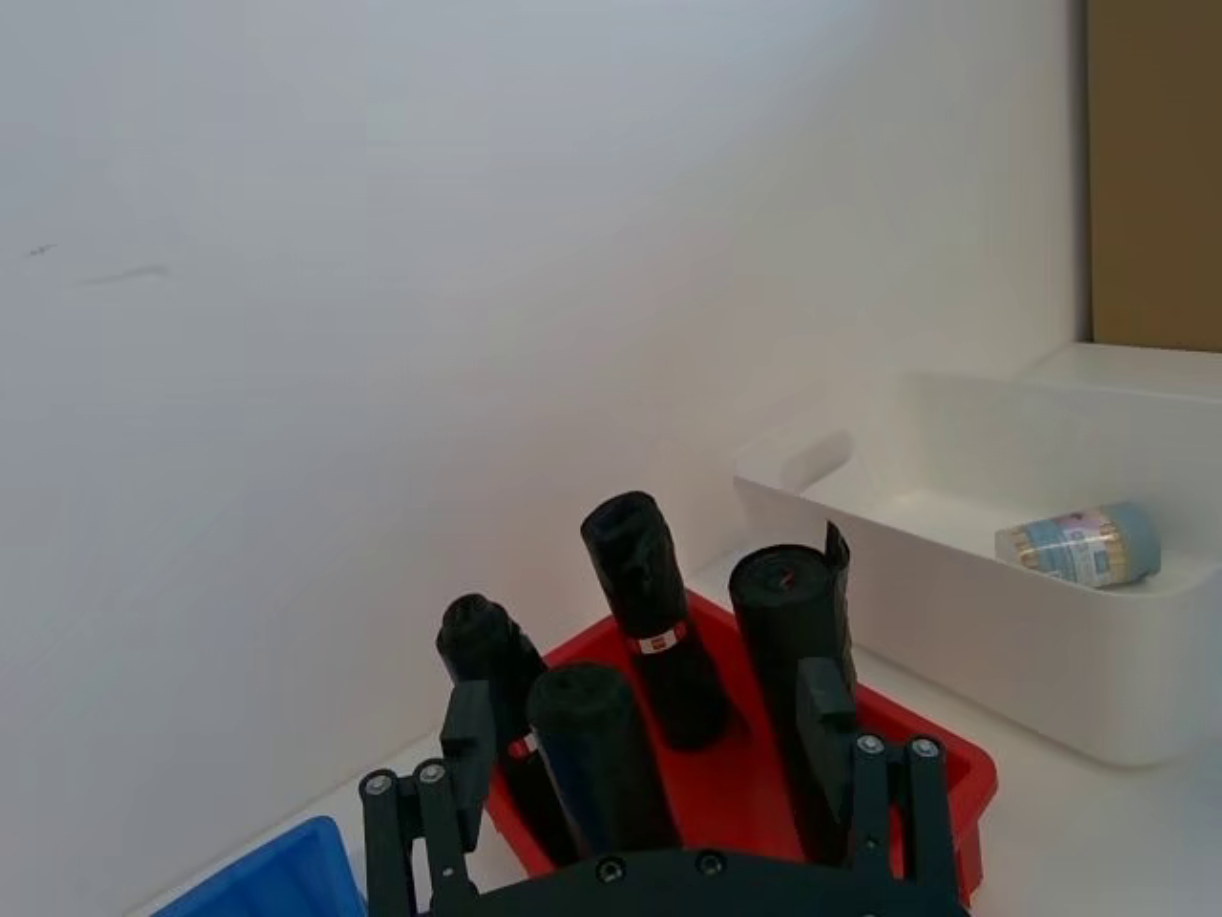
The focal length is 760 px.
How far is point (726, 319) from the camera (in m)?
0.601
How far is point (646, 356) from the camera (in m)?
0.571
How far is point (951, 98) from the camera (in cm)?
67.7
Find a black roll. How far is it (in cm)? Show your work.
Position in the image: (625, 533)
Edges: (623, 635), (687, 610)
Apparent size = √((687 − 623)² + (635 − 610)²) = 69 px
Real size ≈ 3.8 cm
Depth = focal length × real size ÷ apparent size = 760 × 3.8 ÷ 69 = 41.9 cm
